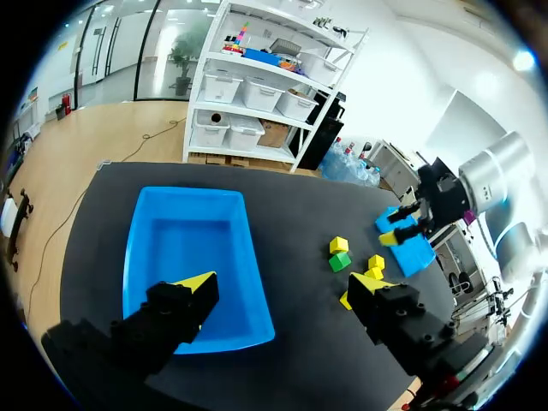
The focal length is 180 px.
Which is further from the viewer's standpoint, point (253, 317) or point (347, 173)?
point (347, 173)

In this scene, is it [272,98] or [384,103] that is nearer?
[272,98]

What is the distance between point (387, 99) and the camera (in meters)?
1.959

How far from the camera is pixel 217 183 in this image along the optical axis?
38.5 centimetres

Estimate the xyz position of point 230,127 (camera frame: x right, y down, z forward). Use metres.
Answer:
(-0.430, -0.686, 1.349)

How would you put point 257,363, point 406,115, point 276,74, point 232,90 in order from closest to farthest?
point 257,363 → point 232,90 → point 276,74 → point 406,115

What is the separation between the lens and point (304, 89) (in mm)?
1651

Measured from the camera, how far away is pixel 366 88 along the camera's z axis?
1.806m

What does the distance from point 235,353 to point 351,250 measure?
342 millimetres

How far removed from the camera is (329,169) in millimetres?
2003

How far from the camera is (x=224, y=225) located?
0.319m

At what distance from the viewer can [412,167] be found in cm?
203.4

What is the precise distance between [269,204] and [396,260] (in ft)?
1.382

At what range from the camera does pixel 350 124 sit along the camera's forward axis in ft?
7.242

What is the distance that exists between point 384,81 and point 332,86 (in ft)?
3.988

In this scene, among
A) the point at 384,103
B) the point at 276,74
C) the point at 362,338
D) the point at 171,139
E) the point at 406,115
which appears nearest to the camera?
the point at 362,338

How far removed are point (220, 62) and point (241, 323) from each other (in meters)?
1.877

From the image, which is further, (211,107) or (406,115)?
(406,115)

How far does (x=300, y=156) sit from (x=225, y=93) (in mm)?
991

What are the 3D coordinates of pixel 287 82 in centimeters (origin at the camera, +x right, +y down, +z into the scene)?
(5.0, -130.0, 151.7)

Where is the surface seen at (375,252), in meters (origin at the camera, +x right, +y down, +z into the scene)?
(0.261, 0.120, 0.448)

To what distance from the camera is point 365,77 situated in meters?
1.677

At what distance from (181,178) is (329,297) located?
0.393 meters
